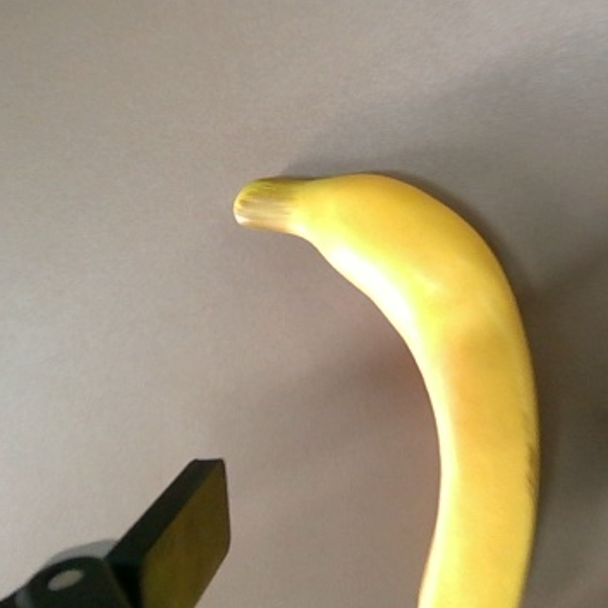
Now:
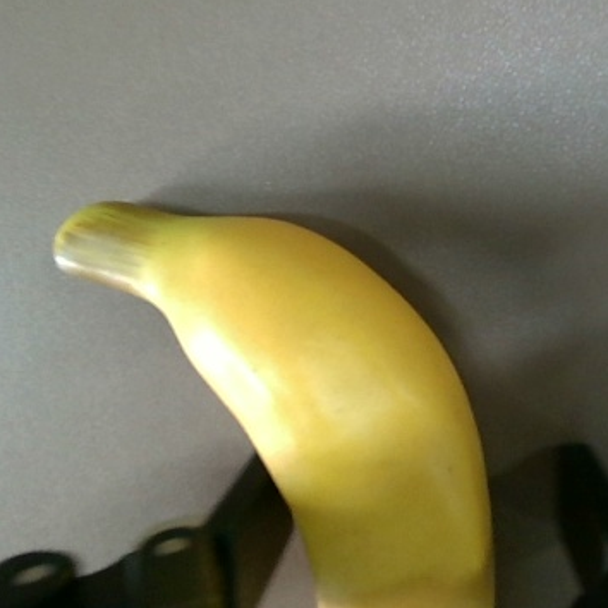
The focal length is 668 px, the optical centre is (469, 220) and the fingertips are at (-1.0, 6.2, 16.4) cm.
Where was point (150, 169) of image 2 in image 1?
[280, 154]
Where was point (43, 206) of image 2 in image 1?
[213, 188]
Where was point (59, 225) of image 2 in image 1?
[235, 196]
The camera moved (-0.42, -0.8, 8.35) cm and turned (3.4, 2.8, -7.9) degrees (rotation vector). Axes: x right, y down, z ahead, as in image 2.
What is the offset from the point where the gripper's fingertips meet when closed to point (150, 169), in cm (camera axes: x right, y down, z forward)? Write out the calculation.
Match in image 1: (280, 154)
Lens distortion: small
Without the rotation = (280, 154) rotated by (-3.4, -2.8, 7.9) degrees = (254, 165)
Shift in x = 254 - 150 = 104 px
Pixels from centre = 254 - 469 = -215 px
Depth = (focal length · move right - pixels from centre · move ahead) / shift = (668 · (-0.42) - (-215) · 8.35) / 104 = (-280.56 - (-1795.25)) / 104 = 1514.69 / 104 = 14.6 cm
Right of the camera = (x - centre x) · depth / focal length = (150 - 469) · 14.6 / 668 = -7.0 cm
Down from the camera = (y - centre y) · depth / focal length = (169 - 220) · 14.6 / 668 = -1.1 cm
Offset = (right, down, depth) - fingertips = (-7.0, -1.1, 14.6) - (-1.0, 6.2, 16.4) = (-6.0, -7.3, -1.8) cm
If I closed now, would that point be between the fingertips? no
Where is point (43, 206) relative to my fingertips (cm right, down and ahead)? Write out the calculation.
Match in image 1: (213, 188)
Lens distortion: small
Without the rotation = (213, 188) rotated by (-3.4, -2.8, 7.9) degrees = (180, 190)
Shift in x = 180 - 43 = 137 px
Pixels from centre = 180 - 469 = -289 px
Depth = (focal length · move right - pixels from centre · move ahead) / shift = (668 · (-0.42) - (-289) · 8.35) / 137 = (-280.56 - (-2413.15)) / 137 = 2132.59 / 137 = 15.6 cm
Right of the camera = (x - centre x) · depth / focal length = (43 - 469) · 15.6 / 668 = -9.9 cm
Down from the camera = (y - centre y) · depth / focal length = (206 - 220) · 15.6 / 668 = -0.3 cm
Offset = (right, down, depth) - fingertips = (-9.9, -0.3, 15.6) - (-1.0, 6.2, 16.4) = (-8.9, -6.5, -0.8) cm
If I closed now, would that point be between the fingertips? no
